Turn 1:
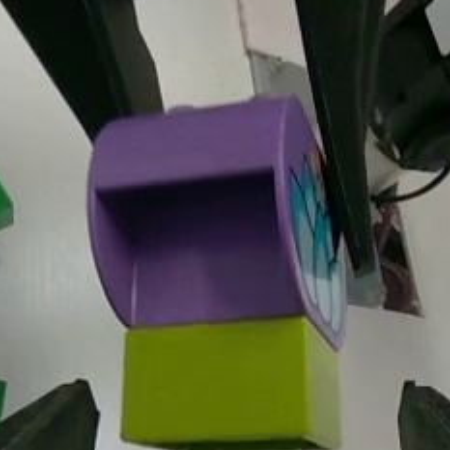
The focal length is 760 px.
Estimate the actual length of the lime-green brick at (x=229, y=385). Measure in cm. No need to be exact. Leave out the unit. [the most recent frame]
4
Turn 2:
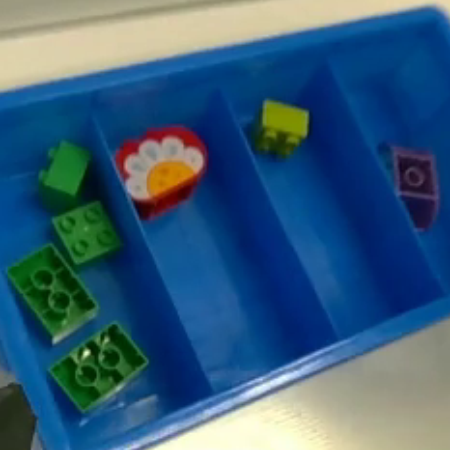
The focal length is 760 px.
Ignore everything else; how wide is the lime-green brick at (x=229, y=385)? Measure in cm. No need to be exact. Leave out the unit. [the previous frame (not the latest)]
2
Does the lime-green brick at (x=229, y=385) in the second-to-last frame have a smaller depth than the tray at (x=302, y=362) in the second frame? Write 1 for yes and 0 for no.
1
